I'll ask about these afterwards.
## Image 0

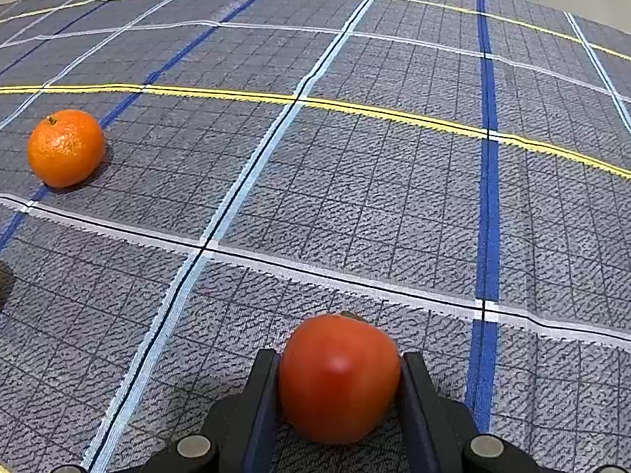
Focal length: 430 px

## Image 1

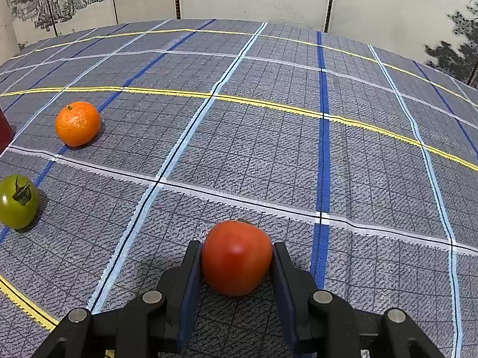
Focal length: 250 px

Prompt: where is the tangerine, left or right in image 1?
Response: left

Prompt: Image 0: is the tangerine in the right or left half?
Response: left

